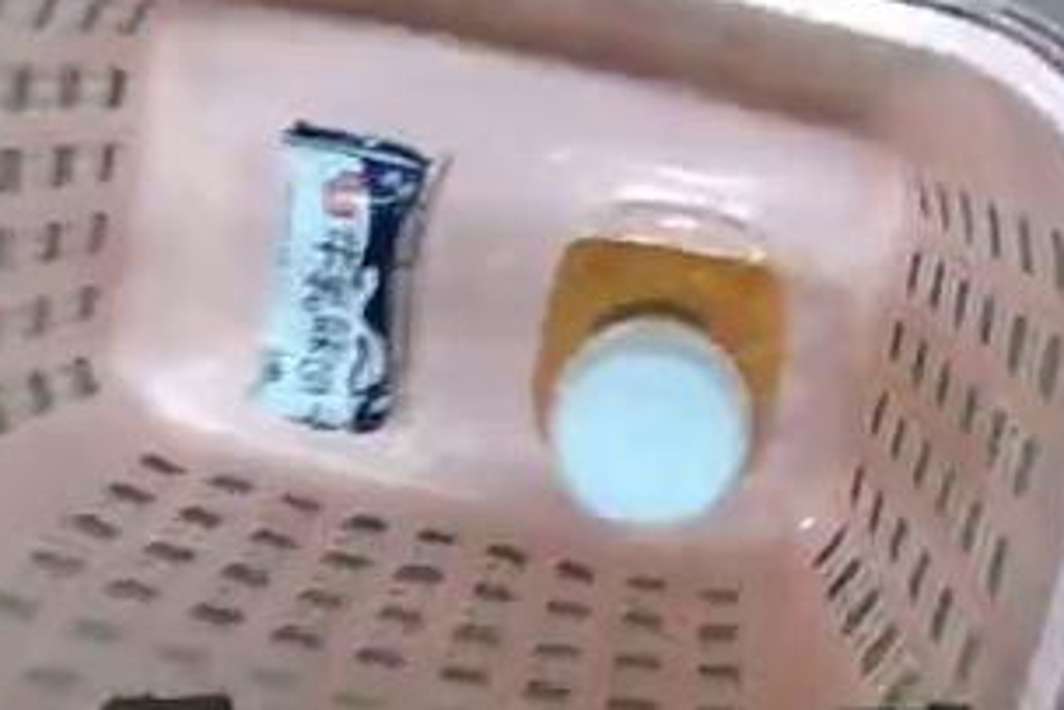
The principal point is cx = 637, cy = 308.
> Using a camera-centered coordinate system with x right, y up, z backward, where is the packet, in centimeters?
(-8.5, 0.9, -40.1)
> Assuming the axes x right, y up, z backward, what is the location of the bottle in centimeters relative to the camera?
(0.2, -1.6, -26.1)
